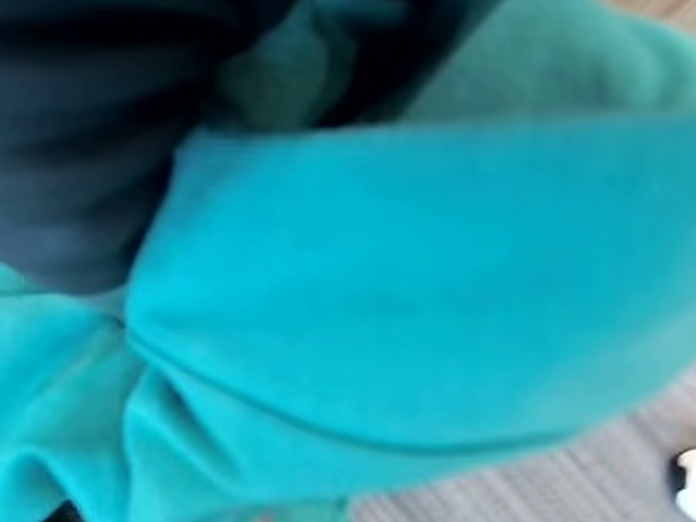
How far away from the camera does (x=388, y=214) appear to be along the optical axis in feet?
0.23

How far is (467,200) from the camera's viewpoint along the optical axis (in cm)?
7.2

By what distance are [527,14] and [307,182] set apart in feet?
0.13

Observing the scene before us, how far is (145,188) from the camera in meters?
0.07

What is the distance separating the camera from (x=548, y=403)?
8.8 centimetres

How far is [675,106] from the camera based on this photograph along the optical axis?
74 mm

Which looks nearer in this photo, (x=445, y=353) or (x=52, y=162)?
(x=52, y=162)

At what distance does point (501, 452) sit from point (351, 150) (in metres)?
0.06

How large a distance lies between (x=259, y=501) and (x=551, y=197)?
0.222 ft

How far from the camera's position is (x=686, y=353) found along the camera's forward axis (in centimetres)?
9.3

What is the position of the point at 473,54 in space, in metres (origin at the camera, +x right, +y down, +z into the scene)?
(0.018, -0.030, 0.072)

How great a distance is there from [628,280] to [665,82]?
0.03 metres

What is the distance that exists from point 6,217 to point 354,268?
52mm

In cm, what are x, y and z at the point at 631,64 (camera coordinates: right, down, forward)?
(4.1, -2.9, 7.6)

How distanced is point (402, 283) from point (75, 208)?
5.0 cm

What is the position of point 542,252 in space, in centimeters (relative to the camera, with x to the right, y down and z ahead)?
(2.9, -0.1, 7.6)

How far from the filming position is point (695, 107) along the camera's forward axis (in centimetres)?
7.1

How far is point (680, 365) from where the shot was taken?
0.312 feet

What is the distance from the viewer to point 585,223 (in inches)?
2.96
